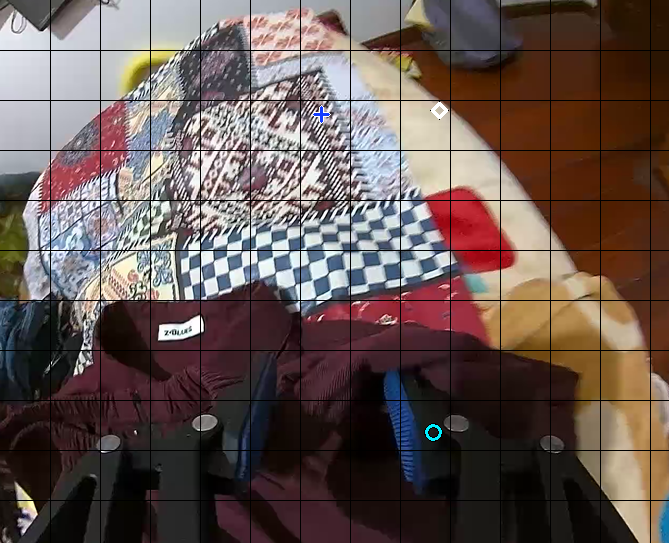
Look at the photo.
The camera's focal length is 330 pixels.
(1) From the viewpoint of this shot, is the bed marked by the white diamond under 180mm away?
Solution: no
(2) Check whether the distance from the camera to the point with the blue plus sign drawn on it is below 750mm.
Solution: yes
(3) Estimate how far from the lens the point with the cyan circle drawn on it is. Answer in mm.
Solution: 72
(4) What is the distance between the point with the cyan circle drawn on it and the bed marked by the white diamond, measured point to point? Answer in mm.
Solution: 415
